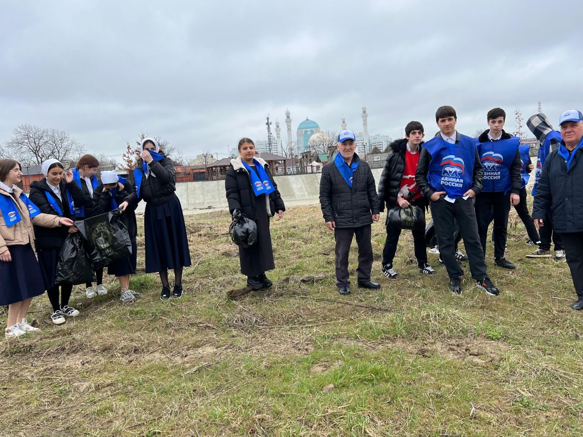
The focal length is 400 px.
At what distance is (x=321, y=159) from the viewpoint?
163 feet

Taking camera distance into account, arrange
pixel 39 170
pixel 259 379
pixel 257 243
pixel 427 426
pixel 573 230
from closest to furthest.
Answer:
pixel 427 426 < pixel 259 379 < pixel 573 230 < pixel 257 243 < pixel 39 170

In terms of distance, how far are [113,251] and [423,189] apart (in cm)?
364

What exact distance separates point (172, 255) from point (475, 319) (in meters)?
3.40

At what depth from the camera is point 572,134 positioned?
12.1ft

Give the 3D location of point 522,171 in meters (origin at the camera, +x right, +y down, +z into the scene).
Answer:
(3.44, -0.70, 5.94)

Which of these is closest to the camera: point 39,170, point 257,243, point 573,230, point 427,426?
point 427,426

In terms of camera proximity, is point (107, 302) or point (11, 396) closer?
point (11, 396)

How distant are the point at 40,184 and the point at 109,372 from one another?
2.52 meters

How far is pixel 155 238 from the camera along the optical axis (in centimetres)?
486

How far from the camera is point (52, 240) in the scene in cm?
447

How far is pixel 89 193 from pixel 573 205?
17.6 ft

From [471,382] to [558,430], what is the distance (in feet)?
1.71

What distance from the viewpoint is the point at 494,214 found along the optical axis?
17.5 feet

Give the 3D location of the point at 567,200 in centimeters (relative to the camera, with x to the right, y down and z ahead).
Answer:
(261, -17, 376)

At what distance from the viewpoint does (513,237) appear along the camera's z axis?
694 centimetres

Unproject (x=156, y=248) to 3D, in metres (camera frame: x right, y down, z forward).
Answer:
(-1.64, 0.36, 4.84)

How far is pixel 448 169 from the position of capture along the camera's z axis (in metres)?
4.35

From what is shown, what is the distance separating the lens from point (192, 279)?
19.3 feet

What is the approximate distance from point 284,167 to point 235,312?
1302 inches

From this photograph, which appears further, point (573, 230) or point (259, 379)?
point (573, 230)

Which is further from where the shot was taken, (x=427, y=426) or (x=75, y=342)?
(x=75, y=342)

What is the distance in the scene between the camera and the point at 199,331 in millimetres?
3860
